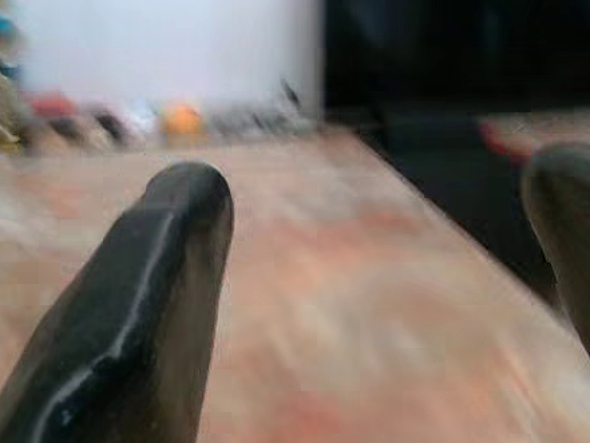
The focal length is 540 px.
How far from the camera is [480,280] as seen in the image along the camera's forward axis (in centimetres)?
37.9

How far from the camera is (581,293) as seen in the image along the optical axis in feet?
0.28

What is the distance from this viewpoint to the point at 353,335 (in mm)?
321

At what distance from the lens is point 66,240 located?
18.40 inches

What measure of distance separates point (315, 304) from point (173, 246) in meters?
0.29

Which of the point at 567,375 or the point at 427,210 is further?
the point at 427,210

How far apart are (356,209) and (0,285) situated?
297 millimetres

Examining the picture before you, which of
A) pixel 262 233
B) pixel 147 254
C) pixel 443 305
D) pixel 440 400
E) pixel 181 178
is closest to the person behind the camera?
pixel 147 254

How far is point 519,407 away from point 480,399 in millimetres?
18

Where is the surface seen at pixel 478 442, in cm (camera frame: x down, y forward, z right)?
(9.7, 24.1, 8.1)

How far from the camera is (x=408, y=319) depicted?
0.33 metres

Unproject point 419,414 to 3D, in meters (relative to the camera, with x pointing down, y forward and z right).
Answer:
(0.091, 0.259, 0.059)

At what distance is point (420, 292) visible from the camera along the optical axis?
0.37 meters

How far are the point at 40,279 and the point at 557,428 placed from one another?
34.3 centimetres

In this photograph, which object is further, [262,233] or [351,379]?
[262,233]

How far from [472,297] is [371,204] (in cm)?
18.8

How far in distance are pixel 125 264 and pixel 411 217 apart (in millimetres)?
442

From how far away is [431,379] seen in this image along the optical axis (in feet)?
0.92

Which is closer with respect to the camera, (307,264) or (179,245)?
(179,245)

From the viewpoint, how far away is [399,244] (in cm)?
43.8

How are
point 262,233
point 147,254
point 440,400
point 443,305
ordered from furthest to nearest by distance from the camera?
point 262,233
point 443,305
point 440,400
point 147,254

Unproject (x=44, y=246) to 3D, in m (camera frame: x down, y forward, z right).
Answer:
(0.020, 0.454, -0.203)

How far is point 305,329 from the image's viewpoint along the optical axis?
32.9 cm
